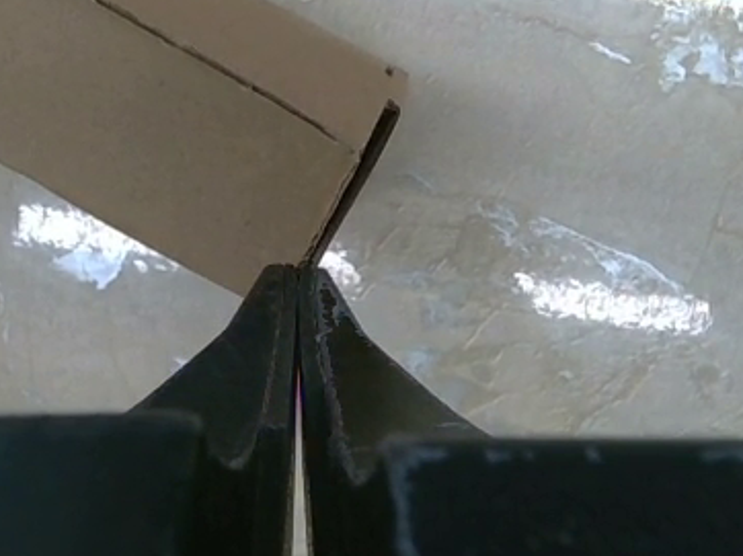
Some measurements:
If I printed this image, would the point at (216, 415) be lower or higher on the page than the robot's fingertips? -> In the image, the point at (216, 415) appears lower than the robot's fingertips.
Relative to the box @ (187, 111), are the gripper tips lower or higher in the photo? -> In the photo, the gripper tips appear lower than the box @ (187, 111).
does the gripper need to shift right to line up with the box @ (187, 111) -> no
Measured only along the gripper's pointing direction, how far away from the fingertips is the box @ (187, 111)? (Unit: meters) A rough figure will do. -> I'd say 0.04 meters.
